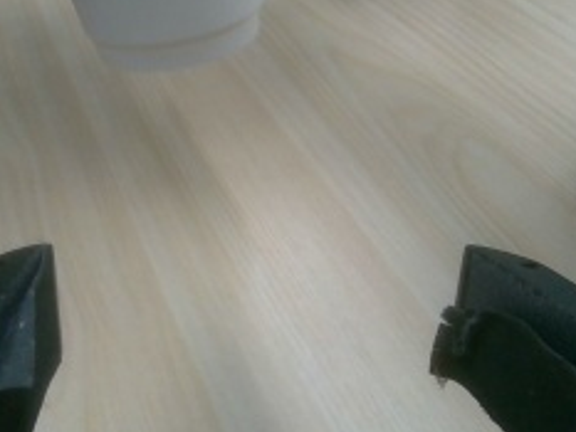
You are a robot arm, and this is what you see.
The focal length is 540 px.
[request] Which would the camera see as farther away: the surface at (30, 50) or the surface at (92, 208)?
A) the surface at (30, 50)
B) the surface at (92, 208)
[reply] A
[request] Not the pixel distance, the real one: how far is the surface at (300, 65) from the surface at (228, 193)?
A) 52 millimetres
B) 181 millimetres
C) 97 millimetres
D) 338 millimetres
[reply] C
[request] Camera-wise, the surface at (334, 3) or the surface at (228, 193), which is closer?
A) the surface at (334, 3)
B) the surface at (228, 193)
[reply] B
[request] Let me check the distance from the surface at (30, 50) to the surface at (334, 3).
A) 177 millimetres
B) 57 millimetres
C) 101 millimetres
[reply] A
[request] Is the surface at (25, 317) farther from the camera than the surface at (102, 413)?
A) No
B) Yes
[reply] A
[request] what's the real distance the surface at (102, 413) to the surface at (25, 317)
A) 97 millimetres
B) 184 millimetres
[reply] A
[request] Report the depth value at the surface at (300, 65).
A) 60 millimetres
B) 285 millimetres
C) 170 millimetres
D) 101 millimetres
[reply] B
